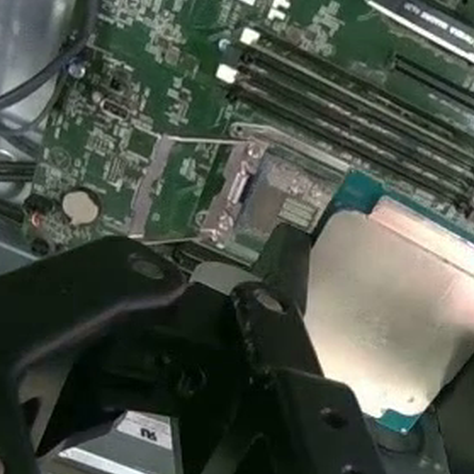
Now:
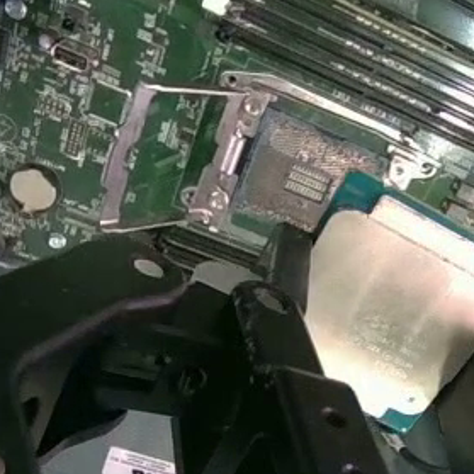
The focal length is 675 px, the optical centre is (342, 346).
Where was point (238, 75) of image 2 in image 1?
[244, 126]
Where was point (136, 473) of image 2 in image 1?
[144, 431]
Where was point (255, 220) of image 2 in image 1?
[255, 240]
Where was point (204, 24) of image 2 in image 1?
[218, 88]
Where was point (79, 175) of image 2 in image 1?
[116, 198]
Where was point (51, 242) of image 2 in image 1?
hidden
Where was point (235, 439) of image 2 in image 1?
on the gripper
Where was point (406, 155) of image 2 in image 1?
hidden
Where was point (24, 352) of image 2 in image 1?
on the gripper
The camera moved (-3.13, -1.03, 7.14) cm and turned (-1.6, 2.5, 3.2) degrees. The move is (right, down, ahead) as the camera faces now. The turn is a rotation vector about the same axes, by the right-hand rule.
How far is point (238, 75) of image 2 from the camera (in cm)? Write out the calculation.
Match in image 1: (244, 126)
Lens distortion: small
Without the rotation = (244, 126) rotated by (1.6, -2.5, -3.2) degrees = (200, 110)
Disparity in x = 200 − 238 = -38 px
Pixels from centre = 200 − 342 = -142 px
Depth = (focal length × move right − pixels from centre × move ahead) ÷ disparity = (675 × (-3.13) − (-142) × 7.14) ÷ (-38) = (-2112.75 − (-1013.88)) ÷ (-38) = -1098.87 ÷ (-38) = 28.9 cm
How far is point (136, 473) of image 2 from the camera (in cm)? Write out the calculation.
Match in image 1: (144, 431)
Lens distortion: small
Without the rotation = (144, 431) rotated by (1.6, -2.5, -3.2) degrees = (117, 425)
Disparity in y = 425 − 473 = -48 px
Pixels from centre = 425 − 346 = 79 px
Depth = (focal length × move down − pixels from centre × move ahead) ÷ disparity = (675 × (-1.03) − 79 × 7.14) ÷ (-48) = (-695.25 − 564.06) ÷ (-48) = -1259.31 ÷ (-48) = 26.2 cm
